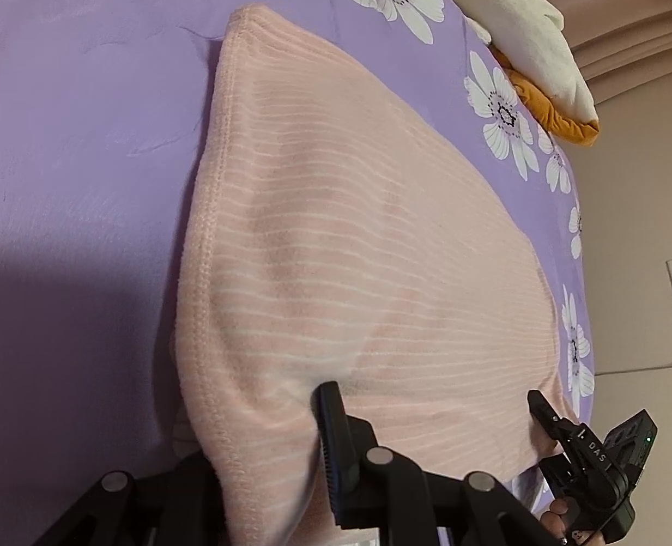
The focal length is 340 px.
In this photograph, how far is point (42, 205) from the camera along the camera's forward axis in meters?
0.07

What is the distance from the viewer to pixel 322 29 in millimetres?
220

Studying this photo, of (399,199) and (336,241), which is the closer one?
(336,241)

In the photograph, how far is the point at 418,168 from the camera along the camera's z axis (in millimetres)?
206

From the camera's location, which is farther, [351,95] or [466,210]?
[466,210]

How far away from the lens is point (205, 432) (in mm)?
73

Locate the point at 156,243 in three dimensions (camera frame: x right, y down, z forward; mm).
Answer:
(-55, -10, 92)

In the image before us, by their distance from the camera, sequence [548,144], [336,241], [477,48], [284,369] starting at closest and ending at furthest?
[284,369], [336,241], [477,48], [548,144]

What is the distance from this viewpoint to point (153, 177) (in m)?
0.10

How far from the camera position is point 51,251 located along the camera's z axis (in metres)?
0.07

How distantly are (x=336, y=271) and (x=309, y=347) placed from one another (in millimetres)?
30

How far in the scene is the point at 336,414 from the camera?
93 millimetres

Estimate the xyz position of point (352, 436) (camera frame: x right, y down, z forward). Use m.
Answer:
(0.006, 0.046, 0.087)

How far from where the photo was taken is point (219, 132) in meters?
0.12

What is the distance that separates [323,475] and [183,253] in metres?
0.08

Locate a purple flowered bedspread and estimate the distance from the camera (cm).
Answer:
[41, 115], 7.2 cm

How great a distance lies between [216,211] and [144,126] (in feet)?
0.15

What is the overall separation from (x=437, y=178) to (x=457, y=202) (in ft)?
0.09
